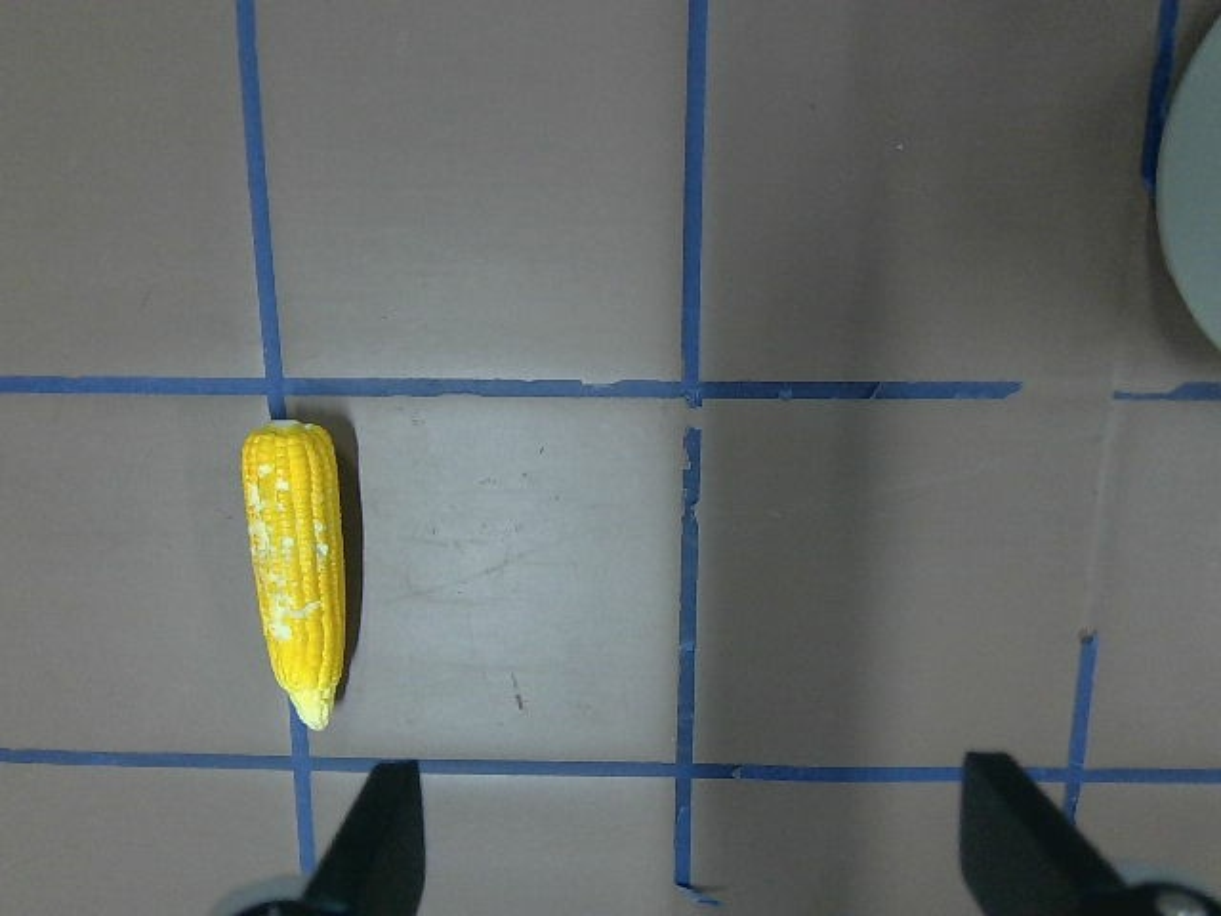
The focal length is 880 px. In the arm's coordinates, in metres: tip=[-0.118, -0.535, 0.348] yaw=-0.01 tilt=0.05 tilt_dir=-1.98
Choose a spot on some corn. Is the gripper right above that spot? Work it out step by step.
Corn: pixel (290, 478)
Spot straight below the gripper: (653, 465)
Gap right in the picture ≈ -0.190 m
Gap up in the picture ≈ 0.004 m
Picture right, in the arm's axes = (cos(yaw), sin(yaw)) = (cos(-0.01), sin(-0.01)) = (1.000, -0.010)
Picture up, in the arm's axes = (-sin(yaw), cos(yaw)) = (0.010, 1.000)
Move = gap right * picture right + gap up * picture up = -0.190 * (1.000, -0.010) + 0.004 * (0.010, 1.000) = (-0.190, 0.006) m
New position = tip + move = (-0.118, -0.535) + (-0.190, 0.006) = (-0.308, -0.529) m
Length of the move = sqrt((-0.190)^2 + 0.006^2) = 0.190 m
Lined up (within 0.02 m)? 0.190 >= 0.02, so no
